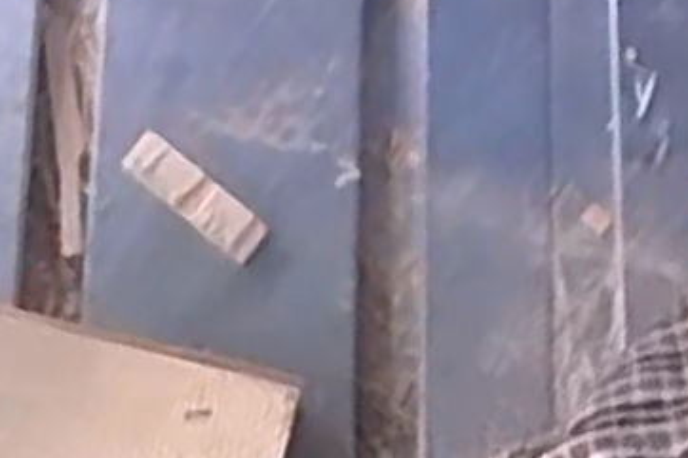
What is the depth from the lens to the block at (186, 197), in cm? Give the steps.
Edges: (133, 144), (259, 251)
Actual span across the view ≈ 5.3 cm
Apparent span = √((259 − 133)² + (251 − 144)²) = 165 px
Focal length ≈ 1480 px
Depth = focal length × actual span / apparent span = 1480 × 5.3 / 165 = 47.5 cm
